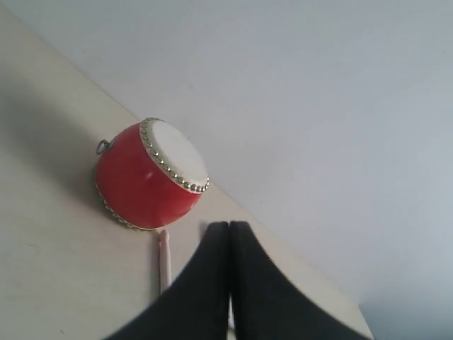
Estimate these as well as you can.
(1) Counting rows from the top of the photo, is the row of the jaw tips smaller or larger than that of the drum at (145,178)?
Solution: larger
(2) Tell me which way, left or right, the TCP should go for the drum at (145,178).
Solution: left
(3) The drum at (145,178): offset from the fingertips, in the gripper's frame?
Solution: 3.7 inches left, 3.7 inches down, 10.5 inches forward
